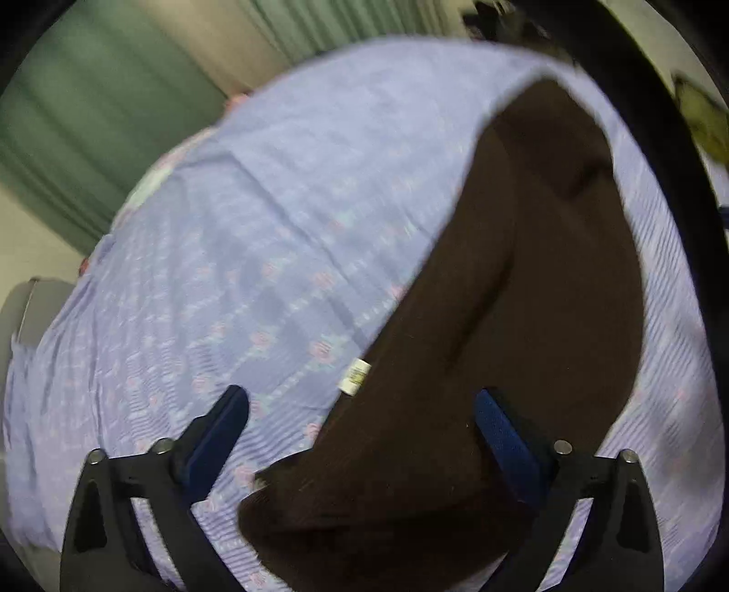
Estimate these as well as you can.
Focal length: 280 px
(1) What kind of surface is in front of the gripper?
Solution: A bed with a patterned sheet
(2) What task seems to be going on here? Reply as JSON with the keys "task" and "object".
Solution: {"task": "handling or folding fabric", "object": "dark brown cloth"}
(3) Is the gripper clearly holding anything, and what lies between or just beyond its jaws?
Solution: It isn't clearly holding anything, but a dark brown piece of cloth lies between and just beyond its jaws.
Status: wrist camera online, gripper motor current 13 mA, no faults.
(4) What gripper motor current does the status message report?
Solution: The status message reports a gripper motor current of 13 mA.
(5) The spot at (524, 319) and point (151, 146): which of them is farther from the lens?
Solution: The more distant is point (151, 146).
